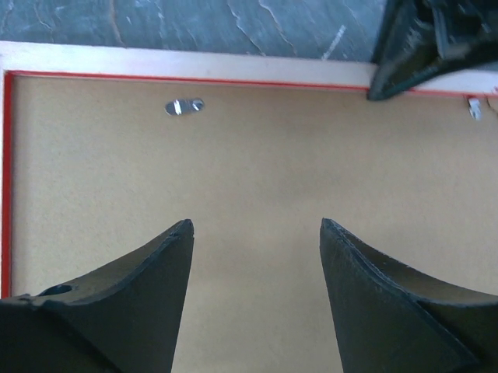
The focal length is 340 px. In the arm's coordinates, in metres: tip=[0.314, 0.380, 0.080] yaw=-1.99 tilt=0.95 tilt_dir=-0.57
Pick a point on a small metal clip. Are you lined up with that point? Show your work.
Small metal clip: at (180, 106)
Spot straight below the gripper: (237, 220)
Error right in the picture ≈ -0.035 m
Error up in the picture ≈ 0.069 m
Picture right, in the arm's axes = (cos(yaw), sin(yaw)) = (cos(-1.99), sin(-1.99)) = (-0.407, -0.913)
Picture up, in the arm's axes = (-sin(yaw), cos(yaw)) = (0.913, -0.407)
Move = error right × picture right + error up × picture up = -0.035 × (-0.407, -0.913) + 0.069 × (0.913, -0.407) = (0.077, 0.004) m
Target = tip + move = (0.314, 0.380) + (0.077, 0.004) = (0.391, 0.384) m
Distance to move = √(0.077² + 0.004²) = 0.077 m
Lined up (within 0.02 m)? 0.077 ≥ 0.02, so no
